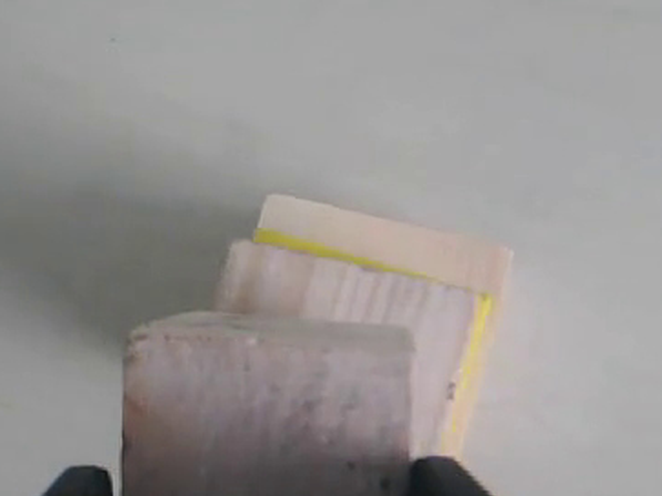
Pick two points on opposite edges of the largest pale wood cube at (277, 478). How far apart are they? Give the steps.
Real span ≈ 3.5 cm
Edges: (123, 470), (405, 485)
Span in pixels = sqrt((405 - 123)^2 + (485 - 470)^2) = 282 px
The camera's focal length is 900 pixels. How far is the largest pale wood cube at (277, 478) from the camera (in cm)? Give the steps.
Distance from the camera = focal length * real span / span in pixels = 900 * 3.5 / 282 = 11.2 cm
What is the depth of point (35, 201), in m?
0.39
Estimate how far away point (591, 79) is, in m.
0.34
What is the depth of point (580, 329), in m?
0.34
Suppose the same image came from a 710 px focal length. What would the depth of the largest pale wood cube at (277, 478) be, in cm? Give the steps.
Distance from the camera = focal length * real span / span in pixels = 710 * 3.5 / 282 = 8.8 cm
